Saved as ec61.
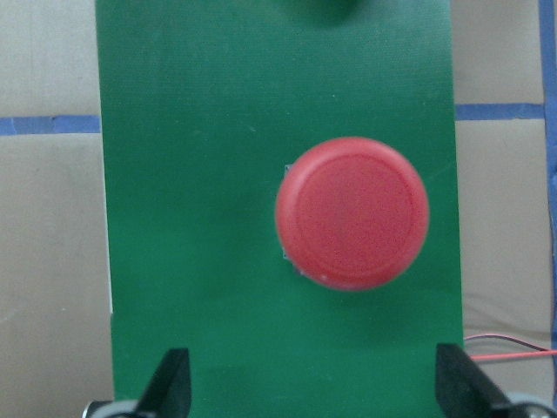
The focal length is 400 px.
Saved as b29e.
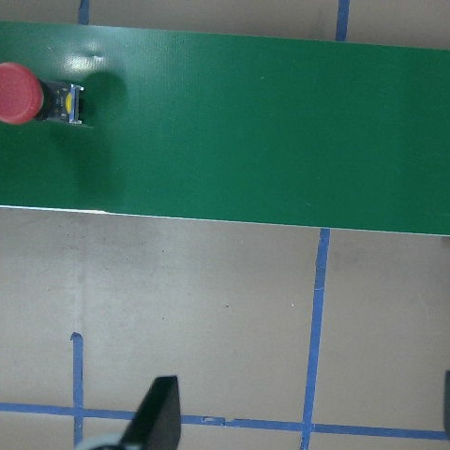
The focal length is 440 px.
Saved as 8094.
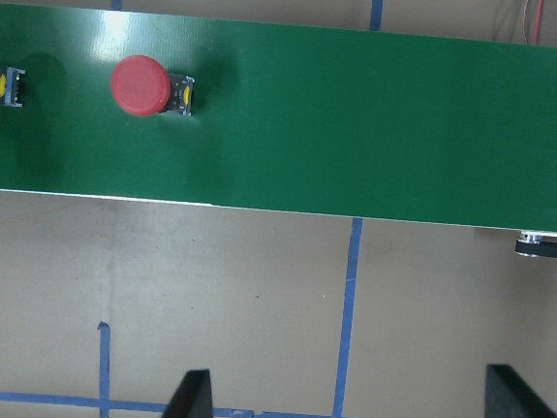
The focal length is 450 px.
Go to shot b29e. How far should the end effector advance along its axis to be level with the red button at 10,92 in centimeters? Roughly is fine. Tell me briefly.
Around 14 centimetres to go.
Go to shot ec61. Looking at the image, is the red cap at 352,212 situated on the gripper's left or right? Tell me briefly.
Right, no doubt.
